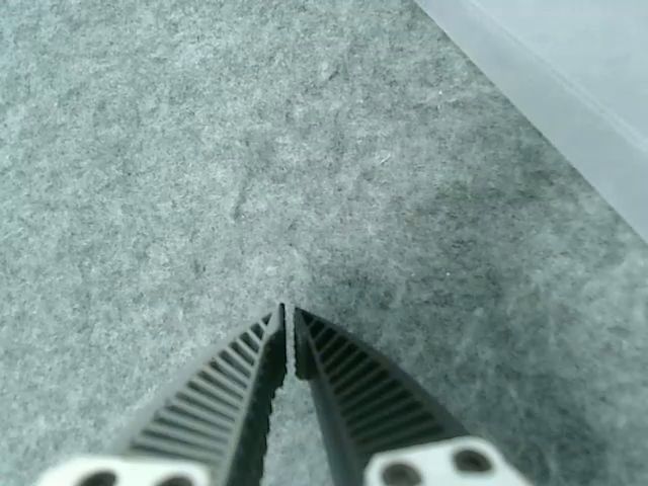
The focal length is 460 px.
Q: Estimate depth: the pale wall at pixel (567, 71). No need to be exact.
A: 17 cm.
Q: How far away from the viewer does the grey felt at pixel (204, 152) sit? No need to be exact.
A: 18 cm.
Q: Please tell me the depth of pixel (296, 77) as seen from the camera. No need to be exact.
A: 19 cm.
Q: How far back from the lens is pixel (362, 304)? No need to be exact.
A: 16 cm.
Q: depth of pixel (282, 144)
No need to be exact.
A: 18 cm.
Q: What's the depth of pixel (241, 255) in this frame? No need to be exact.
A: 17 cm.
